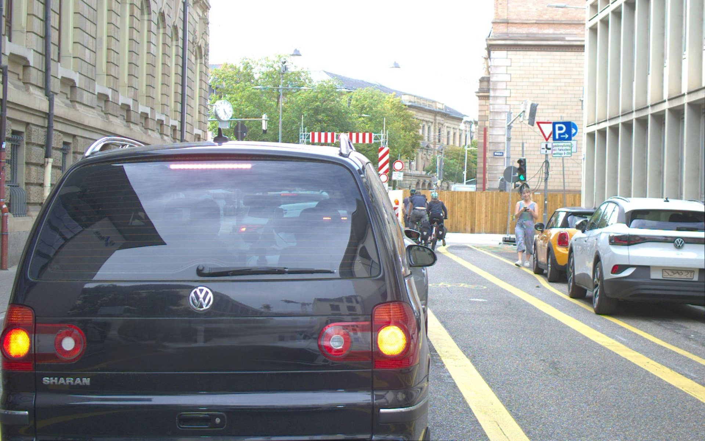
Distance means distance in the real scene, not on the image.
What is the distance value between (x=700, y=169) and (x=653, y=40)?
7018 millimetres

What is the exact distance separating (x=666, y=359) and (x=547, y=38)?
52.8m

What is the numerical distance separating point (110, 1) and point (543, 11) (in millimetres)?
35481

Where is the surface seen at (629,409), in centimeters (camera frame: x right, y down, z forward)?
(207, 142, 932)

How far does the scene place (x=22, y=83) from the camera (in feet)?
77.6

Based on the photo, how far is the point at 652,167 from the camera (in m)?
36.8

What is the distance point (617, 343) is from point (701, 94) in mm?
18504

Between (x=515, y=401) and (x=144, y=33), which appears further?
(x=144, y=33)

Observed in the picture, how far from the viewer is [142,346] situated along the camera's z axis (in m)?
4.72

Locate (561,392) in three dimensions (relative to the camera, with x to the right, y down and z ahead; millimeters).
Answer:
(1683, 1391, 9995)

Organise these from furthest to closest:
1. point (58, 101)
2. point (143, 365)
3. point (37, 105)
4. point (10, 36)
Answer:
point (58, 101) > point (37, 105) > point (10, 36) > point (143, 365)

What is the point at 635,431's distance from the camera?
849cm

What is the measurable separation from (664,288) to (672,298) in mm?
298

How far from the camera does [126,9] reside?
3352cm

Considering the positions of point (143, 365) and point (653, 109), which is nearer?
point (143, 365)

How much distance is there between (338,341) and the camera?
4.64 meters

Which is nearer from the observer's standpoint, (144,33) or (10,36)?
(10,36)

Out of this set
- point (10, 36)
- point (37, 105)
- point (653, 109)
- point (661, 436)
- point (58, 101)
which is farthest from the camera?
point (653, 109)

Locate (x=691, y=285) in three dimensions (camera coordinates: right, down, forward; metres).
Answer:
(4.40, 0.89, 16.22)

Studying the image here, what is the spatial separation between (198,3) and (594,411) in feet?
131

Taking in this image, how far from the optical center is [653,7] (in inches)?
1448

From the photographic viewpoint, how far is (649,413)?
9.18 metres

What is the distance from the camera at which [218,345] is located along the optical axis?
472 cm
